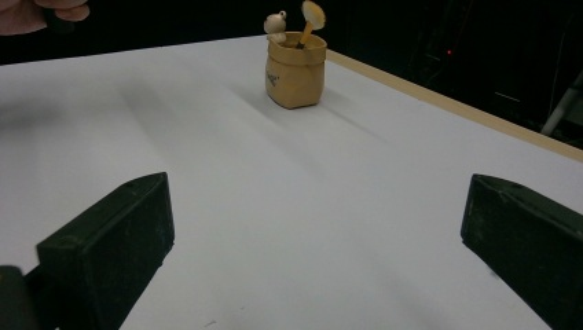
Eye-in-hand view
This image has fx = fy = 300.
How far off is the tan pouch from whoever took this picture, in centimetres? Tell me briefly. -> 35.0 cm or so.
Would you mind estimating how wide the tan pouch is, in centimetres? Tell me briefly. -> Close to 7.3 cm.
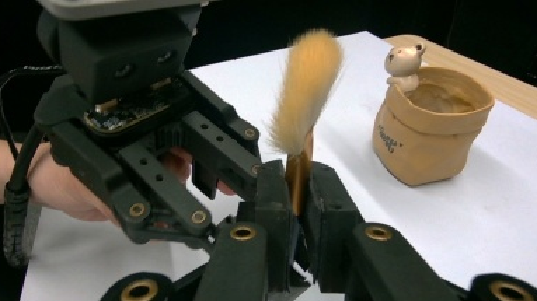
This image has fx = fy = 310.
How far off is the tan pouch from whoever took this picture, in centimetres? Tell me briefly. -> 21.6 cm or so.
